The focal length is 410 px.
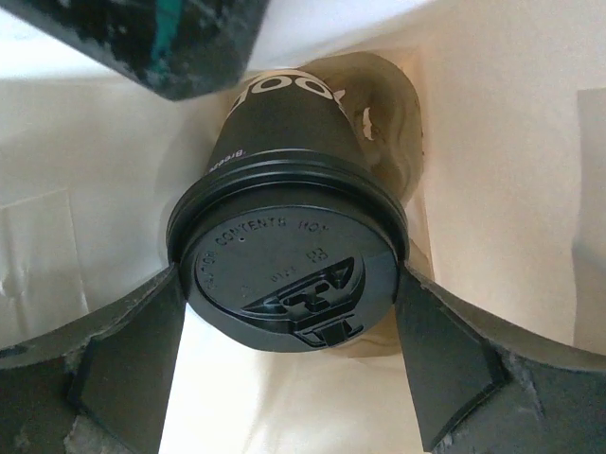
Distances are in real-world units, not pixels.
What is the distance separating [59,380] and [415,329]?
0.305ft

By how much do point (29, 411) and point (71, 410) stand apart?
1.2 cm

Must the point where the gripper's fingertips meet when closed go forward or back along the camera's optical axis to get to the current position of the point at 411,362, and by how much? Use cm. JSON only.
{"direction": "back", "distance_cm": 2.3}

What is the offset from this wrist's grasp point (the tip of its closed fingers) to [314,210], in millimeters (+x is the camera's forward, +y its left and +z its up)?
(-26, -8, 22)

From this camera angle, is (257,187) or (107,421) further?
(257,187)

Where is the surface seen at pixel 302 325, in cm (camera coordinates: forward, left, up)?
(15.9, 0.0, -3.8)

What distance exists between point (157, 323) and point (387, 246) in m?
0.074

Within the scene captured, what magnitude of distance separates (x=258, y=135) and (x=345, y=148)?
0.031 m

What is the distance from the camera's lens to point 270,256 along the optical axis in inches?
5.41

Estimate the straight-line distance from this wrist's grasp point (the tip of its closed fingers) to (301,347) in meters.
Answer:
0.035

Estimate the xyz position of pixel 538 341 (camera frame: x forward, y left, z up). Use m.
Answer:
(0.082, -0.047, -0.023)

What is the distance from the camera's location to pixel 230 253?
13.5 cm

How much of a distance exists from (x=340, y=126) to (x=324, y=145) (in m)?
0.034

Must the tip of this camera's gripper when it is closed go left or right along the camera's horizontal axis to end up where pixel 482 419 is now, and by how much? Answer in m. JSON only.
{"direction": "right", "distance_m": 0.039}

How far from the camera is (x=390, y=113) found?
0.749 feet

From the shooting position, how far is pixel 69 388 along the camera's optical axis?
0.069 m

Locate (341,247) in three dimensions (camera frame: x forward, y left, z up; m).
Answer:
(0.135, -0.013, -0.007)

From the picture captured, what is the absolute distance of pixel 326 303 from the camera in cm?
15.3

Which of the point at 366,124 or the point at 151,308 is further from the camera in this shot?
the point at 366,124

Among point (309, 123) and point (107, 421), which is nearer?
point (107, 421)

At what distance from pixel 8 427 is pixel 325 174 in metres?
0.096

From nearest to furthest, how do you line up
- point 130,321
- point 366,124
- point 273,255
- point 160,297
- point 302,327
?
point 130,321
point 160,297
point 273,255
point 302,327
point 366,124

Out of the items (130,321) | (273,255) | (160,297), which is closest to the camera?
(130,321)

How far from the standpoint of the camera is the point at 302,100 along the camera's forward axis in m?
0.179

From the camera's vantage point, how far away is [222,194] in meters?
0.131

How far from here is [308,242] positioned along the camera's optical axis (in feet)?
0.437

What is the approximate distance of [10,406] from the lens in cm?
5.5
